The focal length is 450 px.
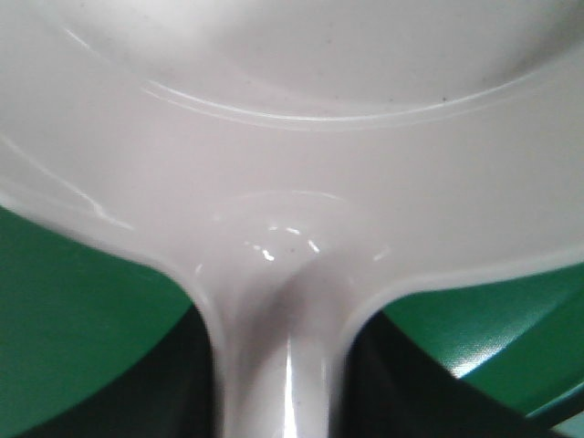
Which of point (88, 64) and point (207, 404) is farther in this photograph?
point (88, 64)

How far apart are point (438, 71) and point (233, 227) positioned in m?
0.064

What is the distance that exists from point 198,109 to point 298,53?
0.030 m

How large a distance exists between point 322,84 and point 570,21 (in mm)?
58

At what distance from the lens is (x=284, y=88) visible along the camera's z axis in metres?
0.116

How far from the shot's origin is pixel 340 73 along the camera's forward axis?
0.371 feet

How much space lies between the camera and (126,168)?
110 mm

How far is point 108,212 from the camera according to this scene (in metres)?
0.118

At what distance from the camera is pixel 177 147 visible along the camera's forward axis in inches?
4.52

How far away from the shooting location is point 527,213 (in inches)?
4.26

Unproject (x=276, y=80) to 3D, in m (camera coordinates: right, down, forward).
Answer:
(-0.001, -0.030, 0.115)

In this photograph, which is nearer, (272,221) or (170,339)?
(170,339)

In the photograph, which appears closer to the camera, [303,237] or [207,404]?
[207,404]

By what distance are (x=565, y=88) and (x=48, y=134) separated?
12.0 centimetres

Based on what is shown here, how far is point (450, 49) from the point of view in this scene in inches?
4.27

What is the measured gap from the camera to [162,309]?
228mm

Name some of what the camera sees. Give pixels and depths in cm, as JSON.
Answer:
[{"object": "pan", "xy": [292, 138], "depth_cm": 11.8}]

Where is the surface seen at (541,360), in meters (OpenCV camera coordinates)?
(0.120, 0.074, 0.206)
